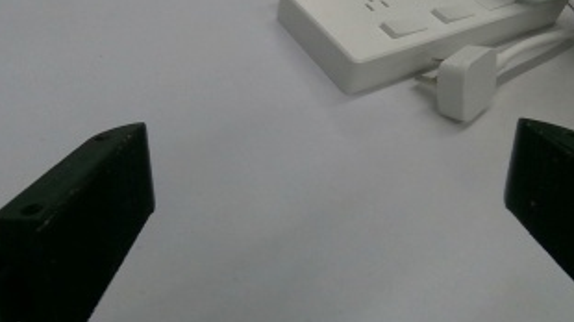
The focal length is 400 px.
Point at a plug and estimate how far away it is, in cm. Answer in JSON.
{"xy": [467, 69], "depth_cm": 20.9}
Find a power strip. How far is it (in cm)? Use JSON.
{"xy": [380, 19], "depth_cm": 25.1}
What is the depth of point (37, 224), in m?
0.061
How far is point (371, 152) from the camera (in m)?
0.208
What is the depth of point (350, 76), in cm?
22.7
